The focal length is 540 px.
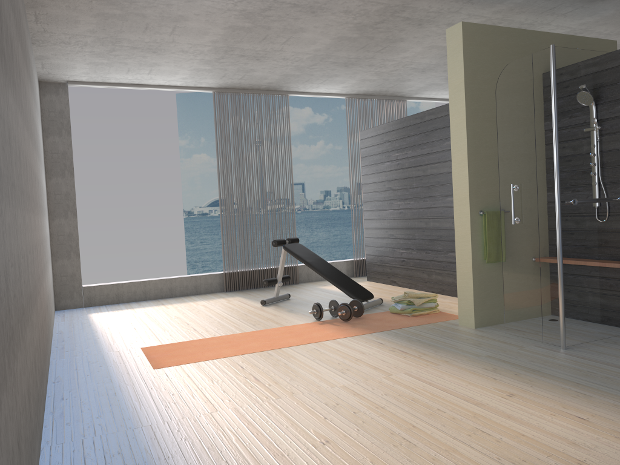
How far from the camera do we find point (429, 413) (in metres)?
2.69

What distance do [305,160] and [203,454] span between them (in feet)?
115

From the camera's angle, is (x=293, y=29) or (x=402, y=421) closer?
(x=402, y=421)

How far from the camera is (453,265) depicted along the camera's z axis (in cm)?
598

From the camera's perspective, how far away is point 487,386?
3036mm

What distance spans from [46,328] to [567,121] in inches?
156

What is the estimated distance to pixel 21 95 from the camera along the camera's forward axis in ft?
9.75

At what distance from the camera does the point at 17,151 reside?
2.38 meters

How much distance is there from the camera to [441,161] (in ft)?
19.9

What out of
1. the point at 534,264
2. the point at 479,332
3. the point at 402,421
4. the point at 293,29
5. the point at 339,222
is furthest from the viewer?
the point at 339,222

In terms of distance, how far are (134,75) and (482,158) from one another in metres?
4.20

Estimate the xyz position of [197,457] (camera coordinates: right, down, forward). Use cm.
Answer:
(-49, 98, 234)

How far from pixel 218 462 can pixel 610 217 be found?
10.5ft

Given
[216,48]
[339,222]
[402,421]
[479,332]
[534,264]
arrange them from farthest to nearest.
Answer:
[339,222]
[216,48]
[479,332]
[534,264]
[402,421]

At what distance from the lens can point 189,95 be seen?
123 feet

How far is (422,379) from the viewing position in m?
3.23

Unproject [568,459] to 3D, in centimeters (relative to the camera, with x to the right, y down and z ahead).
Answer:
(103, 90, 214)

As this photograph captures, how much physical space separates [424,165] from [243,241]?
268 centimetres

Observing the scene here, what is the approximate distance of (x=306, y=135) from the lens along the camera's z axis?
36.9 meters

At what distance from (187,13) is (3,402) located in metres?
3.91

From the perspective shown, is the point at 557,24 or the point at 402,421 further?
the point at 557,24

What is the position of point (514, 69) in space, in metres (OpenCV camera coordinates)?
(1.49, -1.19, 3.92)

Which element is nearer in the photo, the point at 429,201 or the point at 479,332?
the point at 479,332
